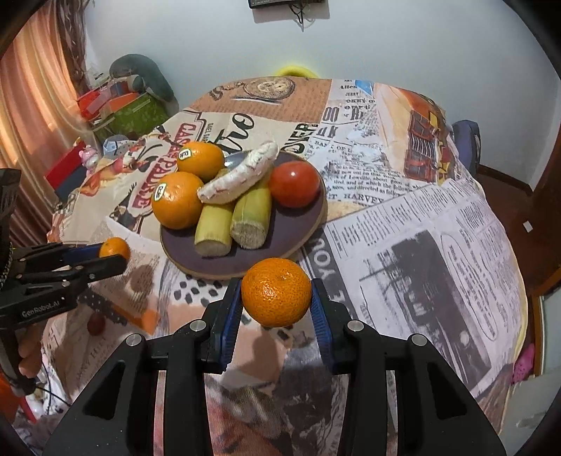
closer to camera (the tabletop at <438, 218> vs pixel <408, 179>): the tabletop at <438, 218>
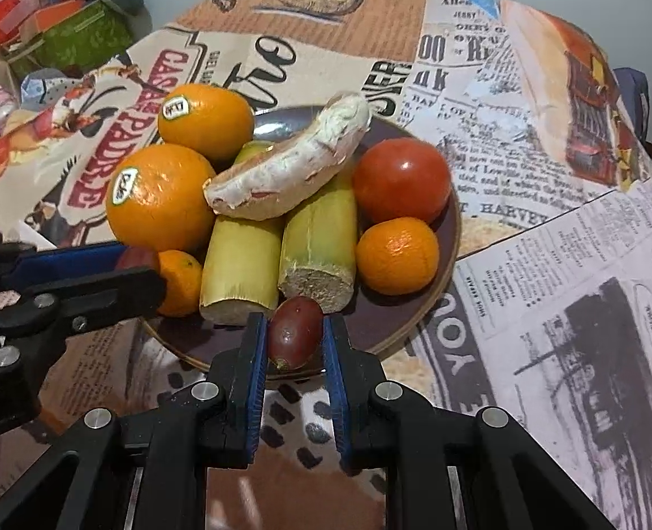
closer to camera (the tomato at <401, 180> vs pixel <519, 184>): the tomato at <401, 180>
